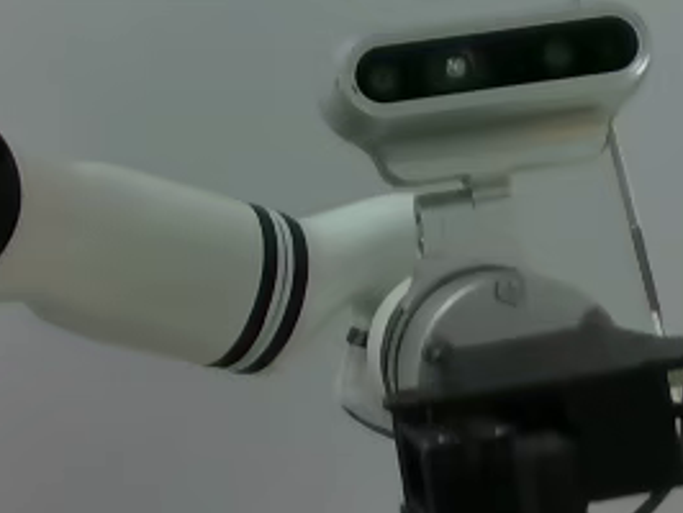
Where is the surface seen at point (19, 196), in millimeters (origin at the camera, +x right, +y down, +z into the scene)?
(-90, -17, 440)

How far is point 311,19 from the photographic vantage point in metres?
0.757

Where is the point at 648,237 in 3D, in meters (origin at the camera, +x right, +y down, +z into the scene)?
(0.152, -0.009, 0.766)

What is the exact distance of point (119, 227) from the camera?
466 mm

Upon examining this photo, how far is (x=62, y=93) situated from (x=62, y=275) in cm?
32.6

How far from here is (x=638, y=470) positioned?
404 mm

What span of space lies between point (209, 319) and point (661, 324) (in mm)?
345

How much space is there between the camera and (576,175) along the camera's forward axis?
30.18 inches

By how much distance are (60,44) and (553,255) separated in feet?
0.869

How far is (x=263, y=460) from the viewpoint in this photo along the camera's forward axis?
2.624 ft

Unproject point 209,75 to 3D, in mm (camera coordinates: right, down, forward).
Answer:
(-65, -89, 764)

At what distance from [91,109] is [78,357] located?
0.128m

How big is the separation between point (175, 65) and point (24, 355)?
0.169 metres

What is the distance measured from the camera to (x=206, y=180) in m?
0.774

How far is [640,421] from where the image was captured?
405 mm

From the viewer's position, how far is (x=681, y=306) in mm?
768

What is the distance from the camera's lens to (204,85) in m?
0.765
